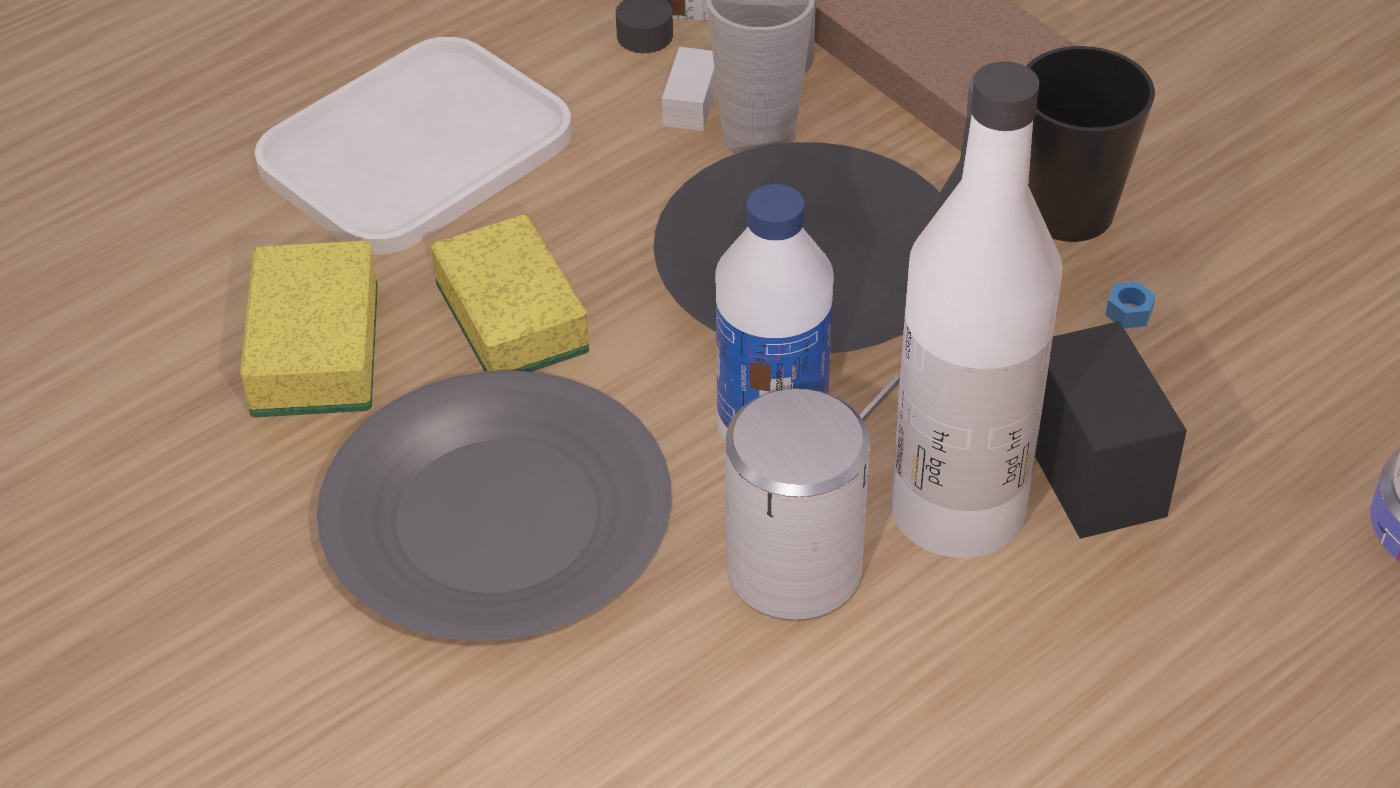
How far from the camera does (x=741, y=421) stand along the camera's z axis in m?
1.11

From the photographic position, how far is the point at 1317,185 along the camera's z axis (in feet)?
4.58

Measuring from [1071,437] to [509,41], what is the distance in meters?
0.55

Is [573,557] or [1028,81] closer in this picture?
[1028,81]

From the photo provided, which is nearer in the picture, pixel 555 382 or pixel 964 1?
pixel 555 382

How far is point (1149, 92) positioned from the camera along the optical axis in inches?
51.36

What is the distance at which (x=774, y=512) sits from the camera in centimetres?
109.4

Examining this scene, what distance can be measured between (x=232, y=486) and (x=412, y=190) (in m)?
0.26

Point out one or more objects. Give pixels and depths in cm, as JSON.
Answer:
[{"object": "box", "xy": [1107, 432], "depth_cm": 115.2}, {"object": "cup", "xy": [1085, 157], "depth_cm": 129.8}]

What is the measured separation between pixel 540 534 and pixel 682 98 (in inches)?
14.31

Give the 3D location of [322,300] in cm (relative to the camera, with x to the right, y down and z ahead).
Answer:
(-22.3, -5.5, 128.0)

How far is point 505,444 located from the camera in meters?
1.25

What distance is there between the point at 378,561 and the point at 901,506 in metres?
0.29

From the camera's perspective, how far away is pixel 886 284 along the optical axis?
1331mm

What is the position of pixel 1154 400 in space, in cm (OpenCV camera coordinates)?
(24.5, 0.4, 116.7)

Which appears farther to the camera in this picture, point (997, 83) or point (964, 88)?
point (964, 88)

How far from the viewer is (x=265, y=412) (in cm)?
126.4

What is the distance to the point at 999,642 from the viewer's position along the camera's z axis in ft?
3.77
